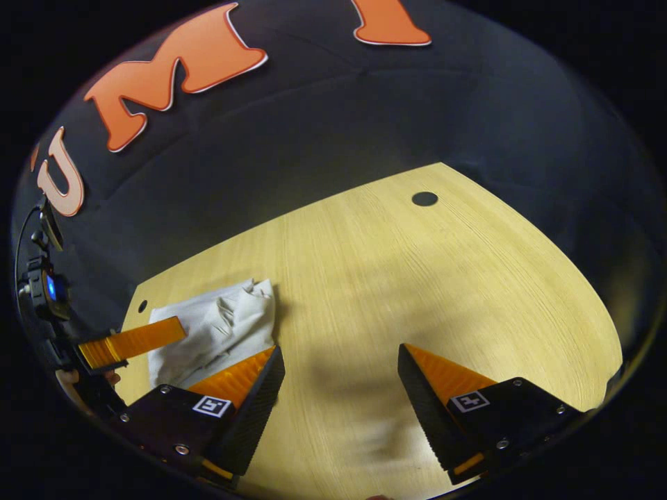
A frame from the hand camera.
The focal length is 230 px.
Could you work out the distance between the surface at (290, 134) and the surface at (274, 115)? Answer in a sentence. Measured point to point, the surface at (290, 134) and the surface at (274, 115) are 2.4in apart.
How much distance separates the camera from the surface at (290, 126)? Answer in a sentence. The distance from the camera to the surface at (290, 126) comes out to 15.6in.
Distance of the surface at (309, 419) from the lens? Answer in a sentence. The range from the camera to the surface at (309, 419) is 7.2in.
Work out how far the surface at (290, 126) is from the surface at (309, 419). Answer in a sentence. distance from the surface at (290, 126) to the surface at (309, 419) is roughly 22.0in
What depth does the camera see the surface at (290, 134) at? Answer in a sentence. The picture puts the surface at (290, 134) at a depth of 16.2in.
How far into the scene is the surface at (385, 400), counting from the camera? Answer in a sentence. The surface at (385, 400) is at a depth of 7.0in.
